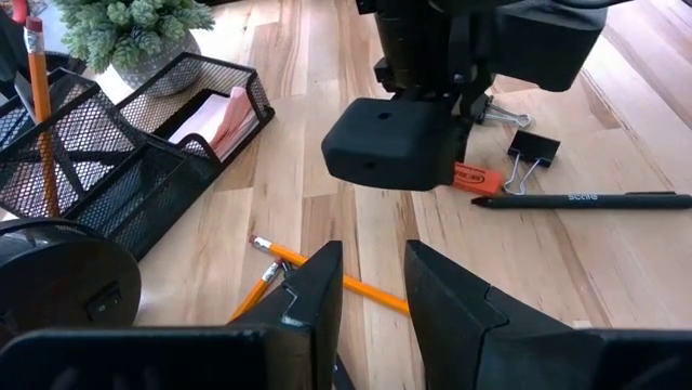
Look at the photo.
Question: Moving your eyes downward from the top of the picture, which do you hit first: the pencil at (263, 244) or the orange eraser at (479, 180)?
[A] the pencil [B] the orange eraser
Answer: [B]

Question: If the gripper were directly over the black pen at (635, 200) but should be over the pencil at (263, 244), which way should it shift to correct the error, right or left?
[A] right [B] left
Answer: [B]

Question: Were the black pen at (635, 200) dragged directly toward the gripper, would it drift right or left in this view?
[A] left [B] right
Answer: [A]

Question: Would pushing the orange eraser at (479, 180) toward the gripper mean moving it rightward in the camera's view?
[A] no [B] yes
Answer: [A]

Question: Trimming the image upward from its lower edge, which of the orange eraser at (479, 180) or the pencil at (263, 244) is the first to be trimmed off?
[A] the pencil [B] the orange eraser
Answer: [A]

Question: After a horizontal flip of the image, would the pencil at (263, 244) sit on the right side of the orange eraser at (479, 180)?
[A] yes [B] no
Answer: [A]

